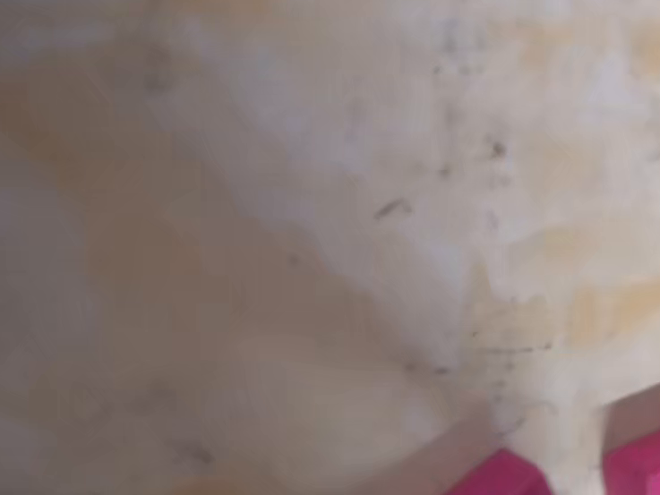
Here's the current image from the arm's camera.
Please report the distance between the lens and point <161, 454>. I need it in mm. 95
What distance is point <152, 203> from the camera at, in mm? 95
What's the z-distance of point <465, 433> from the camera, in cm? 10.7
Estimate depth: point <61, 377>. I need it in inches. 3.6
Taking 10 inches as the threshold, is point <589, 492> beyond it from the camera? No.
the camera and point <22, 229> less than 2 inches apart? No.
